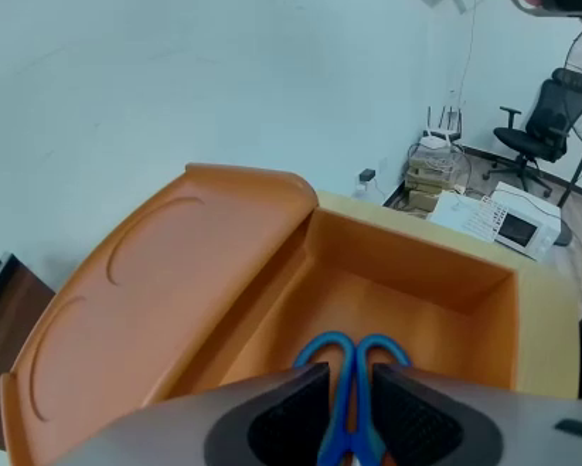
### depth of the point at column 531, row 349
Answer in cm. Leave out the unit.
7.5

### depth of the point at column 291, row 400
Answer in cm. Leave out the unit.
6.3

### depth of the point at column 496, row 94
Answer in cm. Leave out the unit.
130.2

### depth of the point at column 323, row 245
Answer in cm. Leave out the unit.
15.0

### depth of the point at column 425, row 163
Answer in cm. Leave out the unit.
120.0

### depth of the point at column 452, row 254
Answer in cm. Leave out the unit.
9.4

